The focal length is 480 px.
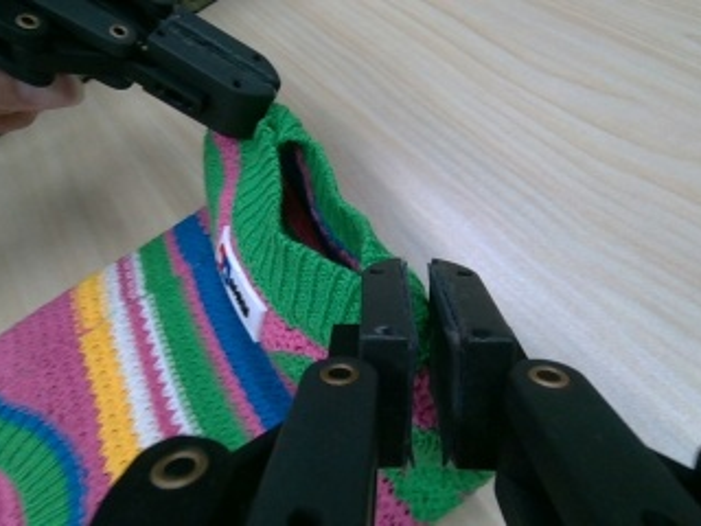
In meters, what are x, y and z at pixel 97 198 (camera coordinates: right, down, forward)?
(-0.132, -0.034, 0.252)

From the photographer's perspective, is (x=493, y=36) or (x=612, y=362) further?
(x=493, y=36)

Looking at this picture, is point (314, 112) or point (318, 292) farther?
point (314, 112)

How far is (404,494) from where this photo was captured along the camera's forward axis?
12.0 centimetres

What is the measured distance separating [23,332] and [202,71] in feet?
0.484

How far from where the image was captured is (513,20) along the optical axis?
234 millimetres

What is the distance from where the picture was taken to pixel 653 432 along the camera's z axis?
0.138 metres

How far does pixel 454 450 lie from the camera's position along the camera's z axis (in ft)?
0.248

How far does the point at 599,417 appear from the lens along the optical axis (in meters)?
0.058

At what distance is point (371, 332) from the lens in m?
0.074

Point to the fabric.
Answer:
(415, 329)

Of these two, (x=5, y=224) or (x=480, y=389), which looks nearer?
(x=480, y=389)

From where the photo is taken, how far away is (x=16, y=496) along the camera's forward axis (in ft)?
0.570

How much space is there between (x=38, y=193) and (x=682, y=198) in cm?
31.0

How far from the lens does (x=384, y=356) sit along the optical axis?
73 mm

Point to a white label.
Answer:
(237, 288)

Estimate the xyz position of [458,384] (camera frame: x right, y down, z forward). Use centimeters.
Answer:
(1.7, 1.9, 7.3)

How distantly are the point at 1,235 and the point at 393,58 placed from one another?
228 mm

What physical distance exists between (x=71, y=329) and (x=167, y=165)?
0.309ft
